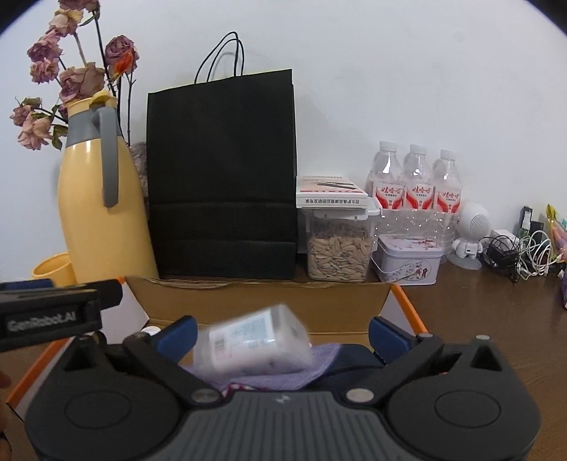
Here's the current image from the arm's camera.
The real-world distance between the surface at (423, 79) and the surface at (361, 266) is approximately 388 millimeters.
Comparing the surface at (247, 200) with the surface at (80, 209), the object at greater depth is the surface at (247, 200).
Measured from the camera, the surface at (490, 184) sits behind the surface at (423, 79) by 63 millimeters.
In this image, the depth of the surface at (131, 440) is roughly 35 millimeters.
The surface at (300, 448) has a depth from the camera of 39 millimeters.
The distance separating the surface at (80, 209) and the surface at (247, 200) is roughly 245 millimeters.
